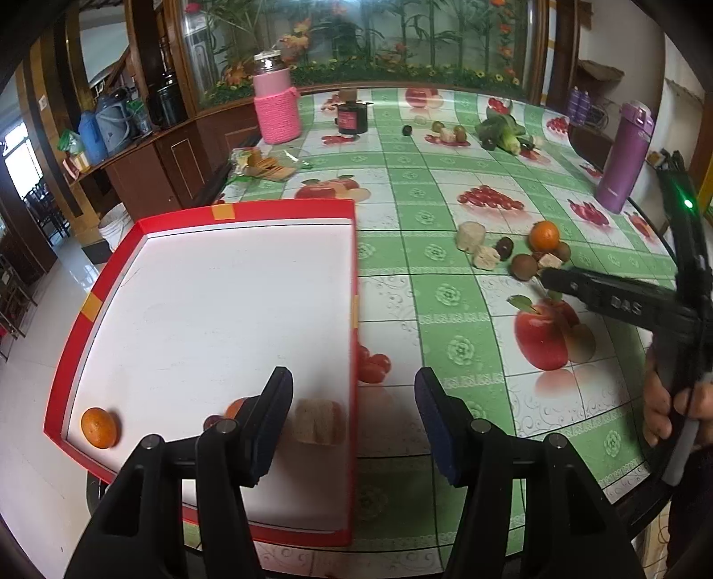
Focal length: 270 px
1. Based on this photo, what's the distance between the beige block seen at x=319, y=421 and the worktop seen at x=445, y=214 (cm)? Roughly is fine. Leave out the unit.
24
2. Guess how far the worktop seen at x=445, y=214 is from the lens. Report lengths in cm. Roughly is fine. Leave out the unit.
27
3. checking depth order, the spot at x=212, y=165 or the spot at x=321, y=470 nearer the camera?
spot at x=321, y=470
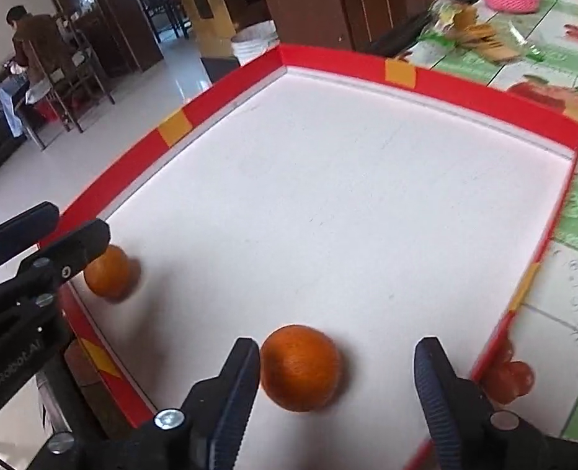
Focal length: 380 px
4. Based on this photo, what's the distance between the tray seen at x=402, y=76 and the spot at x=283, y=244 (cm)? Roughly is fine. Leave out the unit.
15
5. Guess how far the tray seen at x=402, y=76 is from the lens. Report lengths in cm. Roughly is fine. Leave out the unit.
25
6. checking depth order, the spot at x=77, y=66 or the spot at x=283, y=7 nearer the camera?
spot at x=283, y=7
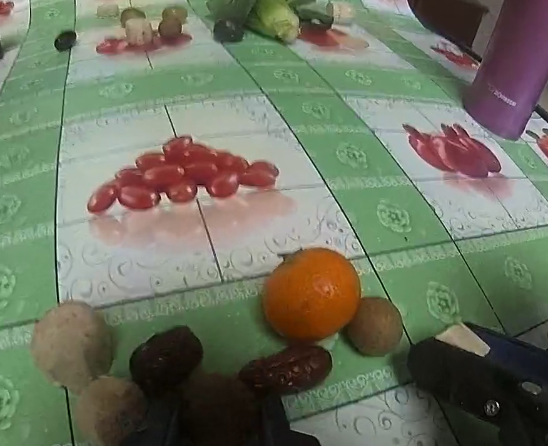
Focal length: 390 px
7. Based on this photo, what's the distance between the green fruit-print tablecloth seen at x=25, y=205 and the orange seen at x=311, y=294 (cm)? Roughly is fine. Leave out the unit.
15
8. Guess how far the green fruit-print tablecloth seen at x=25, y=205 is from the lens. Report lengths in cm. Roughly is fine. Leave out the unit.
17
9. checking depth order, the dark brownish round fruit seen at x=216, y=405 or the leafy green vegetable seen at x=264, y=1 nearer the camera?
dark brownish round fruit
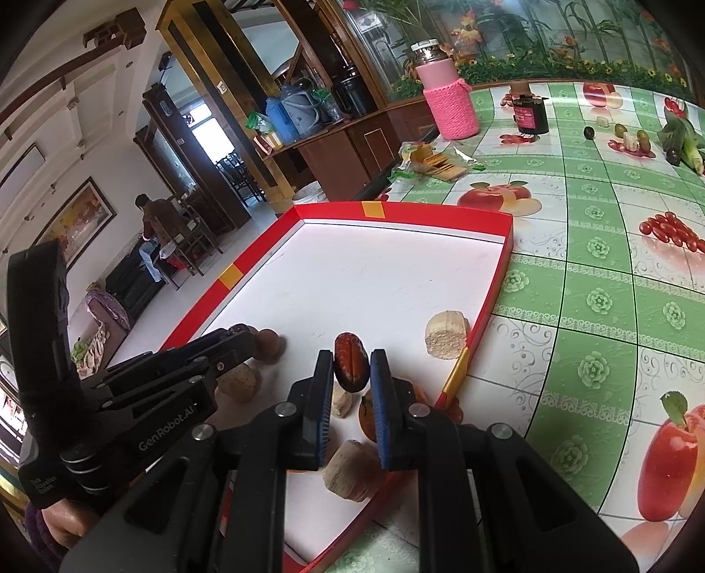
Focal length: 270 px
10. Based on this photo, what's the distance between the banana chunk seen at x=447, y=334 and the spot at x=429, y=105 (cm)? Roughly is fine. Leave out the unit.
42
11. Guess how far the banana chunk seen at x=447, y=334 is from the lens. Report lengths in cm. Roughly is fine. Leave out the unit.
13
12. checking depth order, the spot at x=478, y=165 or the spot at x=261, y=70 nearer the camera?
spot at x=478, y=165
